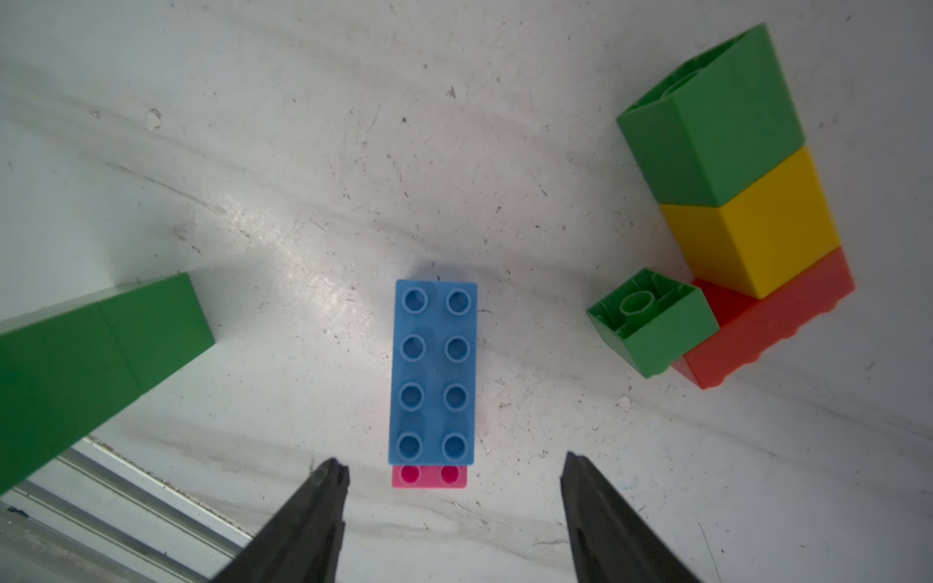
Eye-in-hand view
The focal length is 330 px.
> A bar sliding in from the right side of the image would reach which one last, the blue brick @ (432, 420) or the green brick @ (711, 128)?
The blue brick
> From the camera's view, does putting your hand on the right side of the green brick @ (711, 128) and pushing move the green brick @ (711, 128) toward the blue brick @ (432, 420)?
Yes
